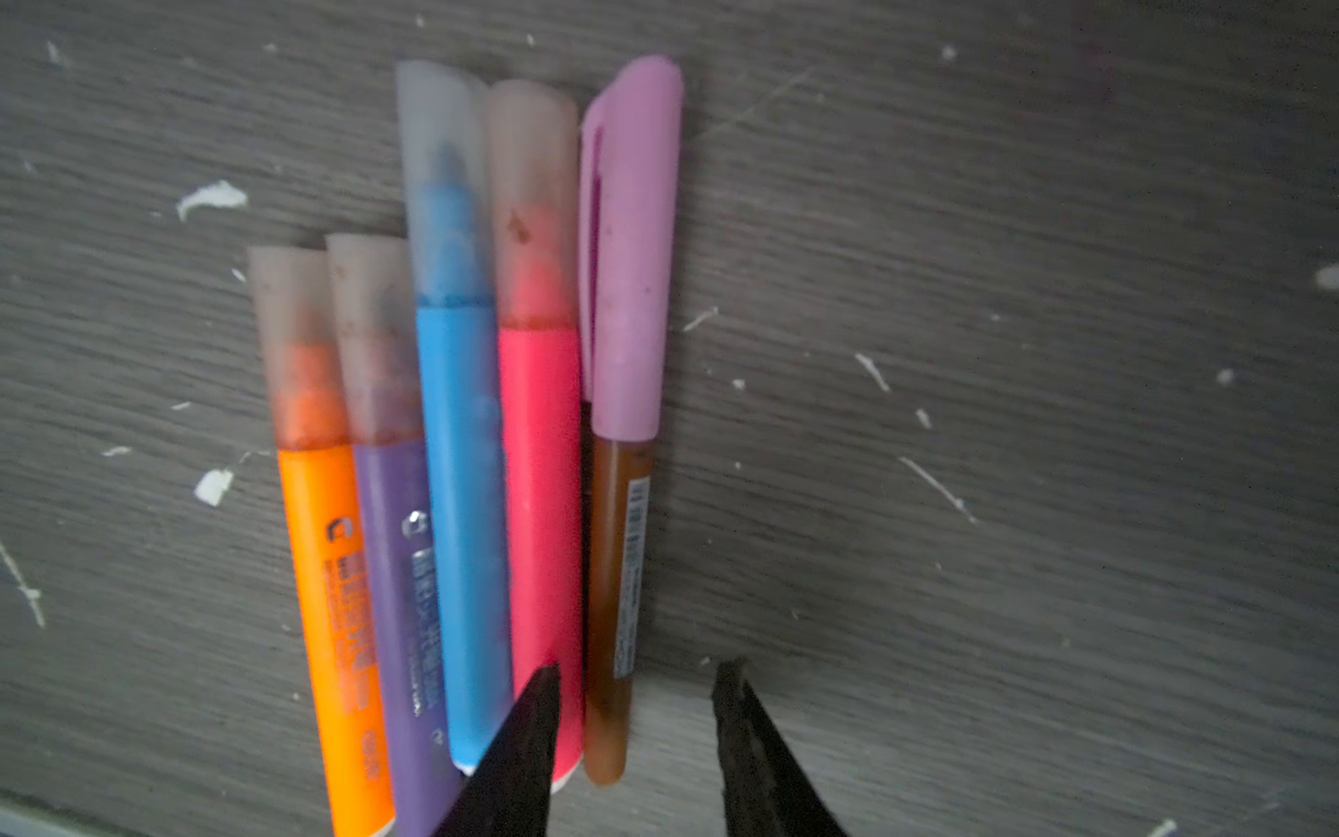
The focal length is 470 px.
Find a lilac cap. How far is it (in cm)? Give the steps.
Position in the image: (630, 129)
Edge pixels: (578, 245), (672, 250)
Size in pixels = √((672 - 578)² + (250 - 245)²) = 94 px
True size ≈ 1.6 cm
Depth = focal length × true size / size in pixels = 470 × 1.6 / 94 = 8.0 cm
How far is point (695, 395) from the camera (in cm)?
9.6
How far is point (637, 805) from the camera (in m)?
0.121
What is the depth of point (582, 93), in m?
0.086
